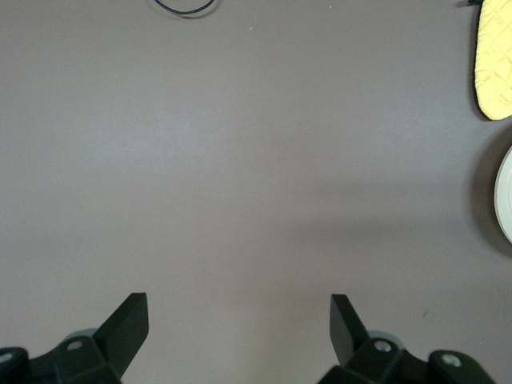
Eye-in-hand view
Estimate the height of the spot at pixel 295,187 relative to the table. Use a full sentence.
Relative to the table, the height of the spot at pixel 295,187 is 0 mm.

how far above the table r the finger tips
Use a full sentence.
The fingertips are 467 mm off the table.

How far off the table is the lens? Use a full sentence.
The camera is 624 mm above the table.

